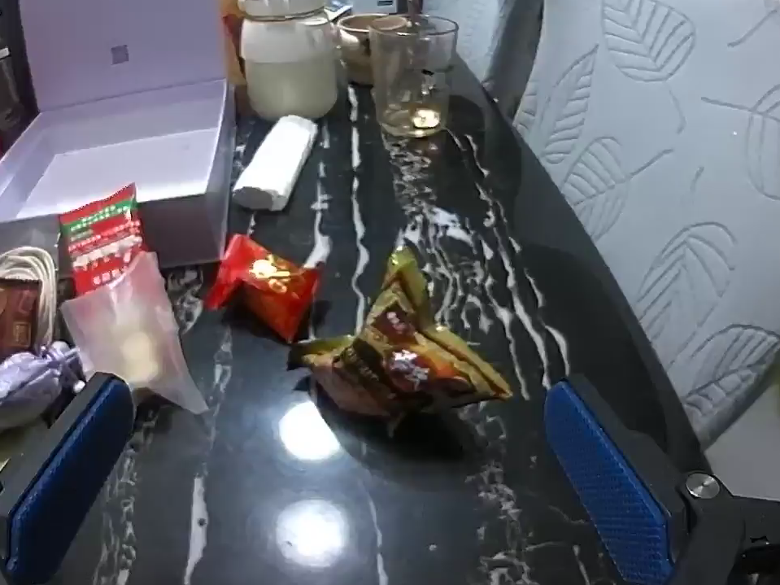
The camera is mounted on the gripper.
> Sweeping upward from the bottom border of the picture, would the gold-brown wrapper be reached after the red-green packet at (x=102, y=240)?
no
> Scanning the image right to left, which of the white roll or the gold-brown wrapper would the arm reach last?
the white roll
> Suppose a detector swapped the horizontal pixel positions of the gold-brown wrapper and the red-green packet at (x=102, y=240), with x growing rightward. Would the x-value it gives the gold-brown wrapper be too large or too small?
too small
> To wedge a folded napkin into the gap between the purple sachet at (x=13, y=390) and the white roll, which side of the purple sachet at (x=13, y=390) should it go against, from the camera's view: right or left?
right
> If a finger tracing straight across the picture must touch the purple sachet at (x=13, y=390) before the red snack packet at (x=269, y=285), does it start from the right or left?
left
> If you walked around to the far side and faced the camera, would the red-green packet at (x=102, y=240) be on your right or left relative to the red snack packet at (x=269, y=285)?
right
